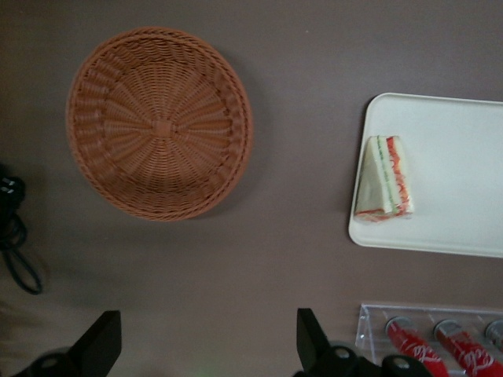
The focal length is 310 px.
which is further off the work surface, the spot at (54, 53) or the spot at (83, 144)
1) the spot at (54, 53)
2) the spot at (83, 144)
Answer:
2)
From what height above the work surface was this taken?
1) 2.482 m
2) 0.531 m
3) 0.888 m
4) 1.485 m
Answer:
2)
